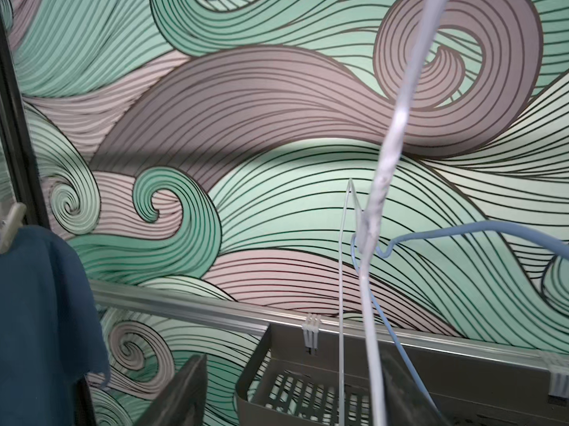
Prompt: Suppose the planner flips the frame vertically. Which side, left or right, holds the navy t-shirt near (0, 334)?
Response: left

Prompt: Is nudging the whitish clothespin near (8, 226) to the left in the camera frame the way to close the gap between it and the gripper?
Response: no

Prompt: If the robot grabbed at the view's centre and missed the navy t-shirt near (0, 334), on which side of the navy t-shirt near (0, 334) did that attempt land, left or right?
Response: right

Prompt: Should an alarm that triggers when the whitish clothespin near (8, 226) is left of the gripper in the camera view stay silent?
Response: no

